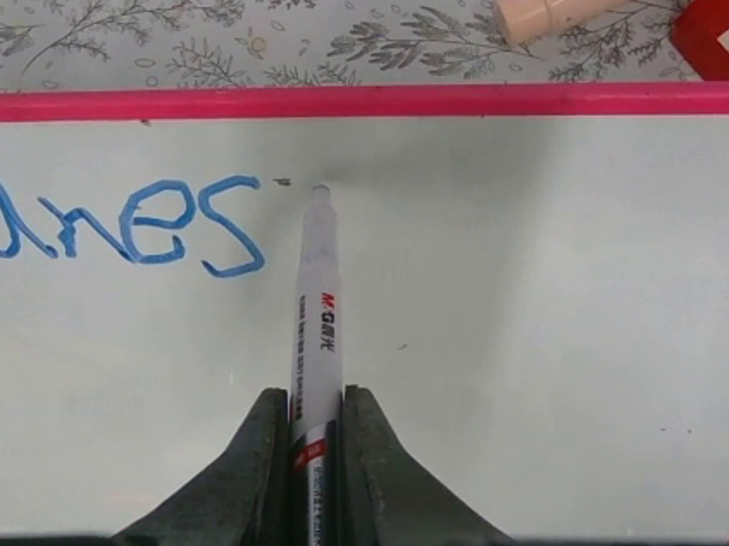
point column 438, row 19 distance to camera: 16 inches.
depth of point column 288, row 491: 4 inches.
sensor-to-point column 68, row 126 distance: 7 inches.
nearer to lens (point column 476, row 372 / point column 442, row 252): Point column 442, row 252.
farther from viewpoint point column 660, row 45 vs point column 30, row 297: Point column 660, row 45.
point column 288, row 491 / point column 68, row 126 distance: 5 inches.
